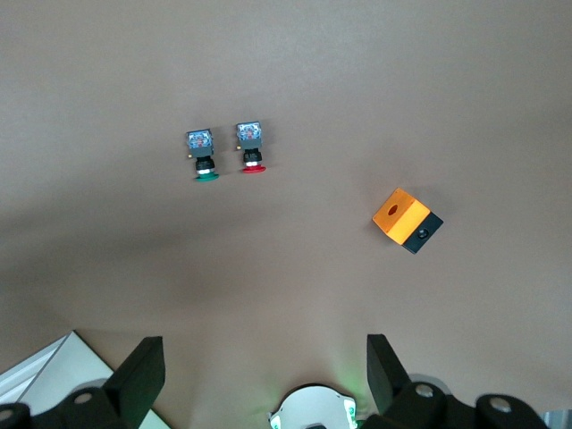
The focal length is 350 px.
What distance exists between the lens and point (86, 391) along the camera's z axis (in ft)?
0.348

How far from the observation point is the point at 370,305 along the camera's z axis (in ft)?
2.239

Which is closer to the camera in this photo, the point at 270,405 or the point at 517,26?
the point at 517,26

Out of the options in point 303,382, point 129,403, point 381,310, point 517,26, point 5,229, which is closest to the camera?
point 129,403

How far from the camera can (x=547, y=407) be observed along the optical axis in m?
0.833

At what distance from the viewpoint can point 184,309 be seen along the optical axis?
0.646 meters

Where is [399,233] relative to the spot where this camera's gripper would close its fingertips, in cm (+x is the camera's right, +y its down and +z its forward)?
(18.9, -3.1, 38.6)

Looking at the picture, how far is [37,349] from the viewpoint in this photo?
646mm

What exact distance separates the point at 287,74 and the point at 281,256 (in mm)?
305

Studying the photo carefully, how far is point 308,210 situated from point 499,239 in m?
0.376

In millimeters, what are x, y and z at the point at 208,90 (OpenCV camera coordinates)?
(-120, -189, 520)

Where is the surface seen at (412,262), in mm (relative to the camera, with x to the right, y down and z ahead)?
(237, 88, 656)

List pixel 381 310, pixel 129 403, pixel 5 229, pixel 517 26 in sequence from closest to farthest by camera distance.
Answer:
1. pixel 129 403
2. pixel 517 26
3. pixel 5 229
4. pixel 381 310

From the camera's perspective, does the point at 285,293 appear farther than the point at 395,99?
Yes

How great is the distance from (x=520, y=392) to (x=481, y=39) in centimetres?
78.4

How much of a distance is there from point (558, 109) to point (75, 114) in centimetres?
77.7

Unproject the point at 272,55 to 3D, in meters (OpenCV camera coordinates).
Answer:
(-0.024, -0.238, 0.512)

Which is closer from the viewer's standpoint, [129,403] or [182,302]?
[129,403]

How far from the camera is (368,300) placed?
0.678 m

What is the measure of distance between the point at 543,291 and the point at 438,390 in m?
0.781

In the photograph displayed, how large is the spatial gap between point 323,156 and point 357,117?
8.2 centimetres

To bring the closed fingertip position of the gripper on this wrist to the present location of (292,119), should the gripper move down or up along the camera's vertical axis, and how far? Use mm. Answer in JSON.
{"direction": "up", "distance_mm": 212}

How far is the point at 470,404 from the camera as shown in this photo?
0.802 meters

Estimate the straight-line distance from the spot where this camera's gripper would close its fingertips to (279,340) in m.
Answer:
0.561

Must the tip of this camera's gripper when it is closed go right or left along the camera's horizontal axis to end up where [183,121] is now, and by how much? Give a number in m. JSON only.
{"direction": "left", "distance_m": 0.150}

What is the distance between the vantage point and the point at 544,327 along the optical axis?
0.743 metres

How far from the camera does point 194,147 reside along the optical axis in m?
0.521
